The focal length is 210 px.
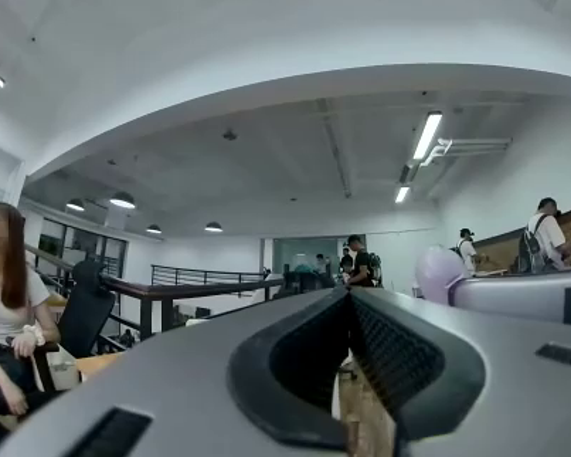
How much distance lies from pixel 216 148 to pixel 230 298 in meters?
5.416

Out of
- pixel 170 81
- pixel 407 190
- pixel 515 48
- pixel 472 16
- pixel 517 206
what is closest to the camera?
pixel 515 48

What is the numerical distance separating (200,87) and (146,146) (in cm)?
411.8

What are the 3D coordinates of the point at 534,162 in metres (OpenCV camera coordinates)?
(3.368, -0.744, 1.575)

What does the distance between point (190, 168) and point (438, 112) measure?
5.502 meters

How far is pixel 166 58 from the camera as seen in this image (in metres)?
1.660

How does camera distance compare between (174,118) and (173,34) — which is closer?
(174,118)

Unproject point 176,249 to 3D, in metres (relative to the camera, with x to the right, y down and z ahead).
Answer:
(-4.027, 0.835, 8.004)

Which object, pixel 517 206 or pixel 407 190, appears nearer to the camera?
pixel 517 206

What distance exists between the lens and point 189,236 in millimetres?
7892

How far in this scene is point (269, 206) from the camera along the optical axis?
23.209 feet

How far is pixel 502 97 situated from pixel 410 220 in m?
4.415

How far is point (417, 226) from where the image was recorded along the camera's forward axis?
556.2 centimetres

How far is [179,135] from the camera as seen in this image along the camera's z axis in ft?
13.169

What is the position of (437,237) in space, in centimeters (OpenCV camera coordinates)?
(432.9, 43.8, 525.2)

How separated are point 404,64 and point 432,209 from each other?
601.0 cm

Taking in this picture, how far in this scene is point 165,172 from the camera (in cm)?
565.7

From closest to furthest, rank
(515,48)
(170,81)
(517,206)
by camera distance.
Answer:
(515,48) → (170,81) → (517,206)

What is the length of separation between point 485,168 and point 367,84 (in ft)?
12.590

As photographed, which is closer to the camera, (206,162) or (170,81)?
(170,81)

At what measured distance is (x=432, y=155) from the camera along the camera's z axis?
106.45 inches

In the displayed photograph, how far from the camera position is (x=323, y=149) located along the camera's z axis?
165.59 inches

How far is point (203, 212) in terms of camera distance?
7.802 meters
